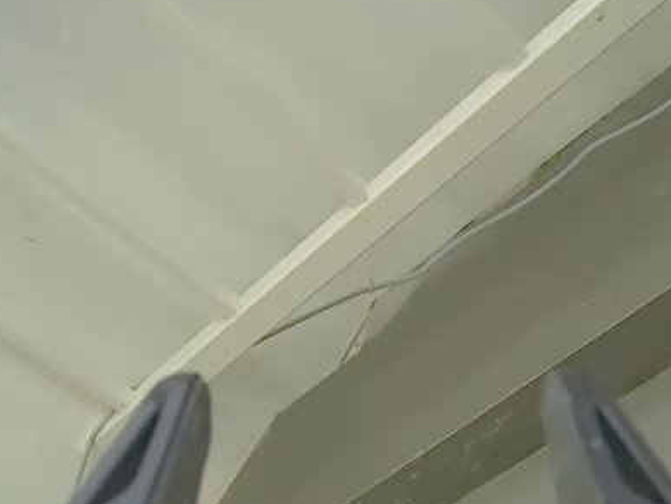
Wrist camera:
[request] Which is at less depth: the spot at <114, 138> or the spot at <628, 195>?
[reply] The spot at <628, 195>.
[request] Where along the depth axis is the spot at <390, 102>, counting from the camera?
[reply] 1.018 metres.
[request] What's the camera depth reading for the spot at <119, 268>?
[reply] 1.005 metres or so.
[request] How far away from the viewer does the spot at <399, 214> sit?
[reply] About 0.814 metres.
